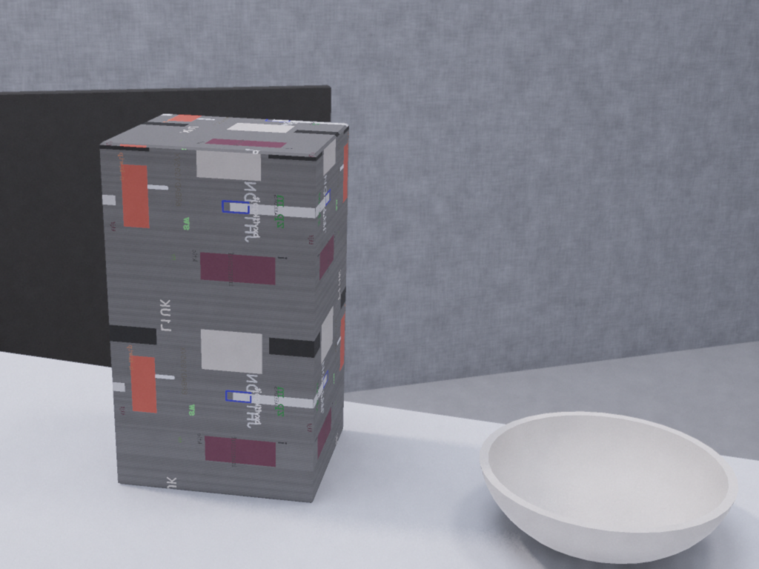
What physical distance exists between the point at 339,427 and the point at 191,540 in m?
0.090

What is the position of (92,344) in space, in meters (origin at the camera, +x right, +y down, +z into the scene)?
(-0.206, 0.043, 0.769)

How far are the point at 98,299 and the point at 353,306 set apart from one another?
2333 mm

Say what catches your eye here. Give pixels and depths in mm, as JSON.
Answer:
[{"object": "box", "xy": [227, 301], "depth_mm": 356}]

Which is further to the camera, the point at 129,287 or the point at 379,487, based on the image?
the point at 379,487

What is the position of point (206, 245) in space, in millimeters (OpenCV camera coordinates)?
(-57, -13, 351)

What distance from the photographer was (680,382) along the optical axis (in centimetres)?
331.2

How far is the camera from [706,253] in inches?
137.19

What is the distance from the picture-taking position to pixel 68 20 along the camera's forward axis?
2.586 metres

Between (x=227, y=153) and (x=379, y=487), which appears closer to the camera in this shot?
(x=227, y=153)

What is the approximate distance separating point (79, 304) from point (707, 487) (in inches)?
20.22

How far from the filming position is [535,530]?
1.089ft

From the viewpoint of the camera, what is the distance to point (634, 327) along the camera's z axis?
11.390ft

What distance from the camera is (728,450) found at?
2876 mm

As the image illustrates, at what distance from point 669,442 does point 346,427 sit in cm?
12.8

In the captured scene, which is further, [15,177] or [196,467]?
[15,177]

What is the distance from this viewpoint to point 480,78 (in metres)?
3.014

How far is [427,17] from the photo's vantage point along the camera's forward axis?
114.34 inches
